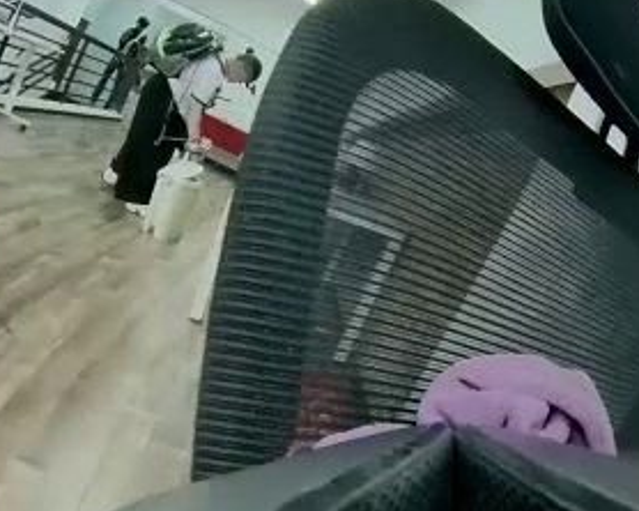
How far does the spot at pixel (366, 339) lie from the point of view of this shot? 16.0 centimetres.
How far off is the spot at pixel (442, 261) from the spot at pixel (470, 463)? 10.5 centimetres.
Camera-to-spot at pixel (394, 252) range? 16.6 centimetres.
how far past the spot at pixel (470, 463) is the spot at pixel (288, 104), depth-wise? 6.8 centimetres.
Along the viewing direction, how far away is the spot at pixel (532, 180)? 18.0 centimetres.
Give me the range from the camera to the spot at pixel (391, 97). 16.8 centimetres.
